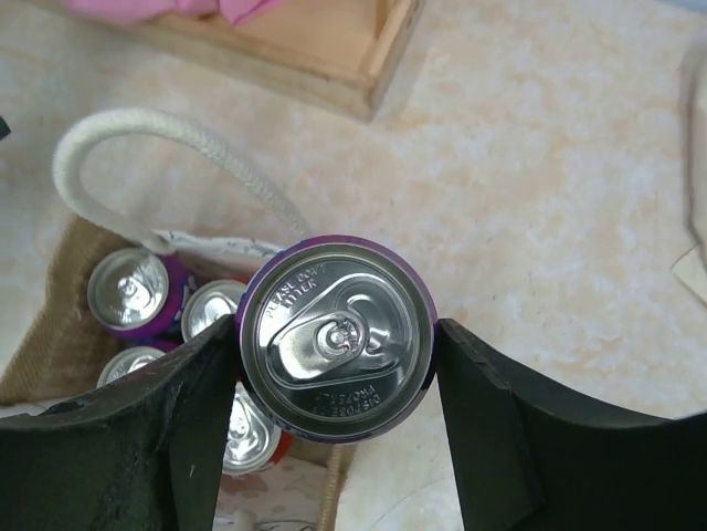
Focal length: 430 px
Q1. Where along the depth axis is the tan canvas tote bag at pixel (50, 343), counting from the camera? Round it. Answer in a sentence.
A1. The tan canvas tote bag at pixel (50, 343) sits about 10 inches away.

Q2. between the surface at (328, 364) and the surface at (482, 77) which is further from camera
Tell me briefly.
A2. Looks like the surface at (482, 77).

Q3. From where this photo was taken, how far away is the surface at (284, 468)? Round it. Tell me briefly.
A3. Looks like 12 inches.

